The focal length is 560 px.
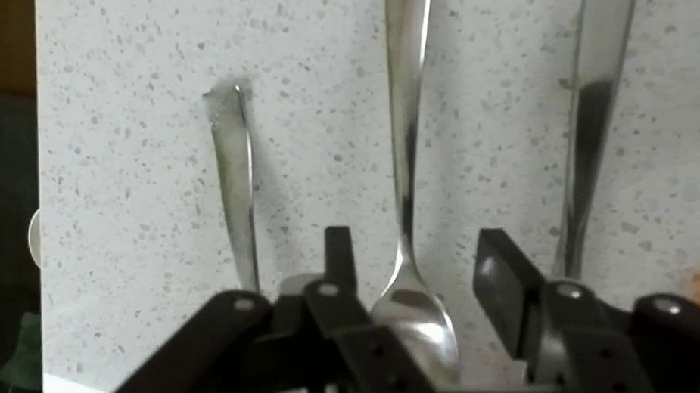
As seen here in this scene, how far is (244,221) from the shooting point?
233mm

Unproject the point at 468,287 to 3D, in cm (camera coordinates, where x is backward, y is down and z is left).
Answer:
(-21.8, 3.5, -4.5)

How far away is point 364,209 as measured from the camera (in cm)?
22.3

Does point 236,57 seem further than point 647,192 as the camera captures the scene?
Yes

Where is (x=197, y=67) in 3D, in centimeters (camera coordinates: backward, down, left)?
(-22.8, -5.4, 6.4)

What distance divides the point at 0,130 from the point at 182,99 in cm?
64.7

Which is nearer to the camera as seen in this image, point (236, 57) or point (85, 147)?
point (236, 57)

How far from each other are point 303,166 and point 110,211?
0.100 metres

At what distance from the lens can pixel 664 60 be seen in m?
0.187

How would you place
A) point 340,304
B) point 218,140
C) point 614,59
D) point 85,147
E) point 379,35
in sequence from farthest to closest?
1. point 85,147
2. point 218,140
3. point 379,35
4. point 614,59
5. point 340,304

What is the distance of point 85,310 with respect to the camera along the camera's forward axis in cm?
26.9

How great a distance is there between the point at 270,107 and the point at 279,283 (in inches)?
2.96

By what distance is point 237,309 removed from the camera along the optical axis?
114 millimetres

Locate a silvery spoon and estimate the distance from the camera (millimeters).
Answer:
(406, 159), 208 millimeters

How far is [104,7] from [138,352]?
162 millimetres

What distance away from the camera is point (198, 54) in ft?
0.745

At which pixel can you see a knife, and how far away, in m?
(595, 107), 0.191 m

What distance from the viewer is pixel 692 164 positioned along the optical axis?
0.625 feet

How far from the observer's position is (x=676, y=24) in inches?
7.27
